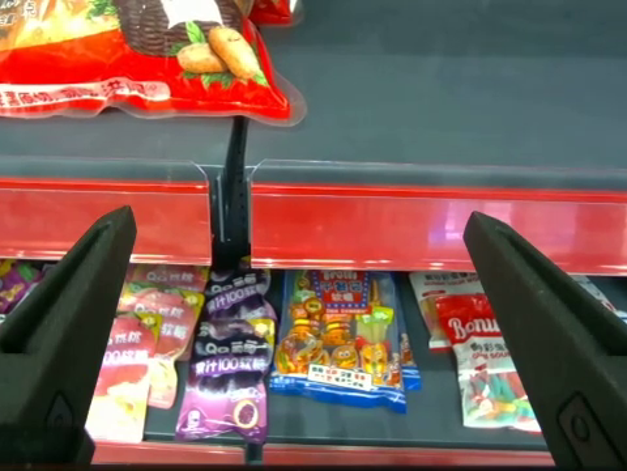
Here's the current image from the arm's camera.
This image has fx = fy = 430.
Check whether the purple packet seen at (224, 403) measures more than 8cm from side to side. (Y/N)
Y
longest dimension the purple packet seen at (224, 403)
15.3cm
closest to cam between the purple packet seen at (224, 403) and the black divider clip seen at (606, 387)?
the black divider clip
